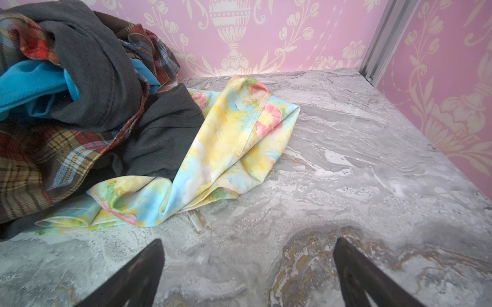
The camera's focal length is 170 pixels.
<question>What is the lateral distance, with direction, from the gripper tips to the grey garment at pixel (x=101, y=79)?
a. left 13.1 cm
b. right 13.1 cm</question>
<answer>a.</answer>
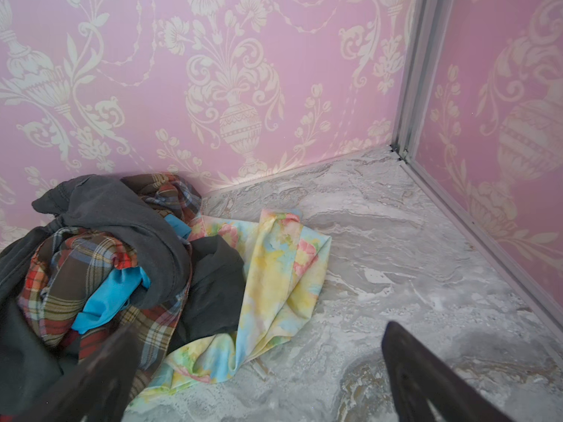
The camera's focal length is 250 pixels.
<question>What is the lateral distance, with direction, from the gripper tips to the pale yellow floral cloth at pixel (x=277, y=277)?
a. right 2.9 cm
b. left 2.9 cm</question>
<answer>a.</answer>
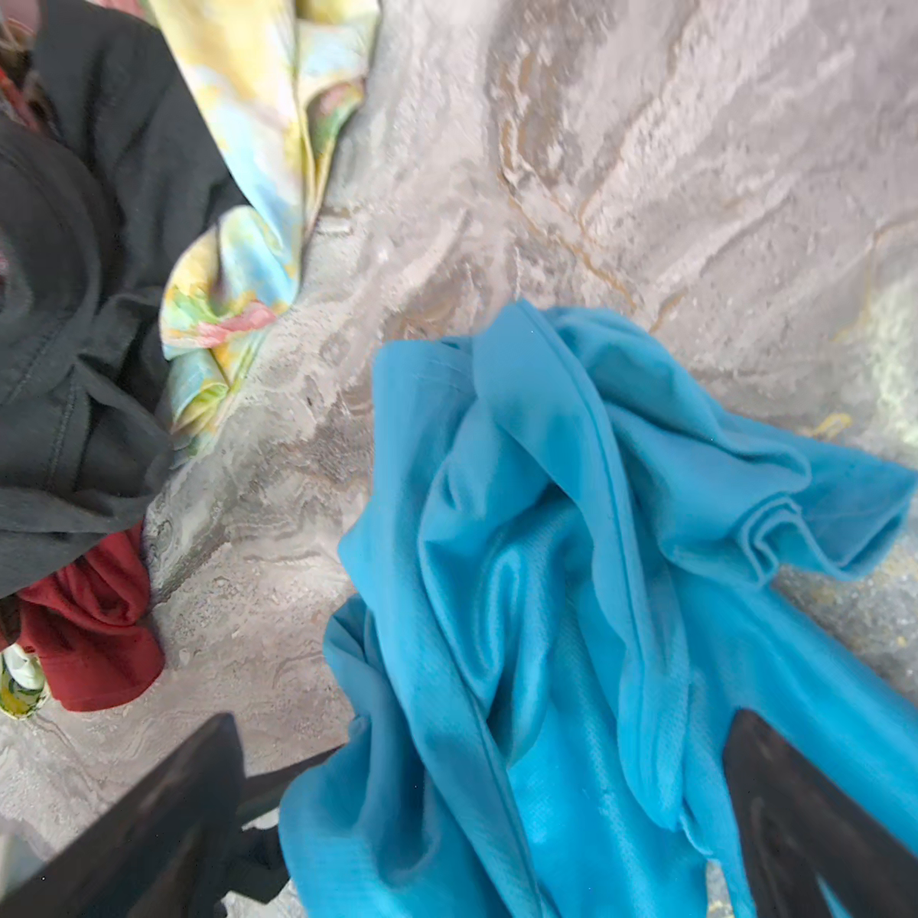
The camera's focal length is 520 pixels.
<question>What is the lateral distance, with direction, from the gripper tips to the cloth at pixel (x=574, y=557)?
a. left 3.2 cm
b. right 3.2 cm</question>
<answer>b.</answer>
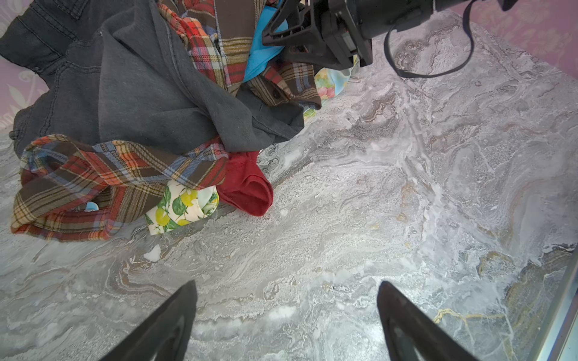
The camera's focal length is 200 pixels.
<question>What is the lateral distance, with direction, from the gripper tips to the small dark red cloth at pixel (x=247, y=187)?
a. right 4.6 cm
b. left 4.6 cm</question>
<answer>b.</answer>
